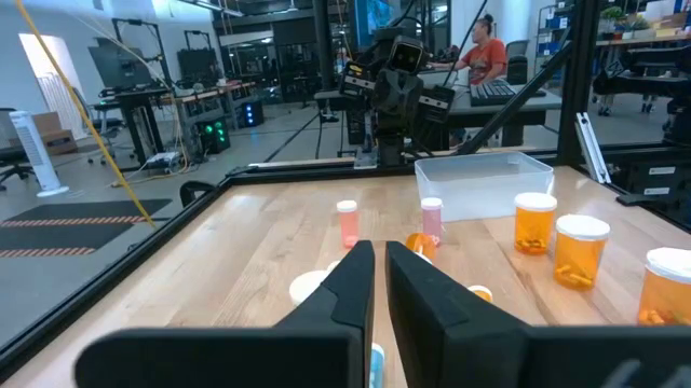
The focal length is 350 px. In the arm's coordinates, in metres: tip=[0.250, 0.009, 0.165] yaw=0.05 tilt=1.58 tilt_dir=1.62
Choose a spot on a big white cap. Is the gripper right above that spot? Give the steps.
Big white cap: pixel (581, 226)
Going straight down, the gripper lands: below the image
Gap right in the image ≈ 0.209 m
Gap up in the image ≈ 0.215 m
Image right, in the arm's axes = (cos(yaw), sin(yaw)) = (cos(0.05), sin(0.05)) = (0.999, 0.050)
Image up, in the arm's axes = (-sin(yaw), cos(yaw)) = (-0.050, 0.999)
Move = gap right × image right + gap up × image up = 0.209 × (0.999, 0.050) + 0.215 × (-0.050, 0.999) = (0.198, 0.225) m
New position = tip + move = (0.250, 0.009) + (0.198, 0.225) = (0.448, 0.234) m
Length of the move = √(0.198² + 0.225²) = 0.300 m
Lined up (within 0.02 m)? 0.300 ≥ 0.02, so no
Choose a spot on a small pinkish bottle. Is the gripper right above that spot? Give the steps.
Small pinkish bottle: pixel (347, 206)
Going straight down, the gripper lands: below the image
Gap right in the image ≈ -0.022 m
Gap up in the image ≈ 0.334 m
Image right, in the arm's axes = (cos(yaw), sin(yaw)) = (cos(0.05), sin(0.05)) = (0.999, 0.050)
Image up, in the arm's axes = (-sin(yaw), cos(yaw)) = (-0.050, 0.999)
Move = gap right × image right + gap up × image up = -0.022 × (0.999, 0.050) + 0.334 × (-0.050, 0.999) = (-0.039, 0.333) m
New position = tip + move = (0.250, 0.009) + (-0.039, 0.333) = (0.211, 0.342) m
Length of the move = √((-0.039)² + 0.333²) = 0.335 m
Lined up (within 0.02 m)? 0.335 ≥ 0.02, so no
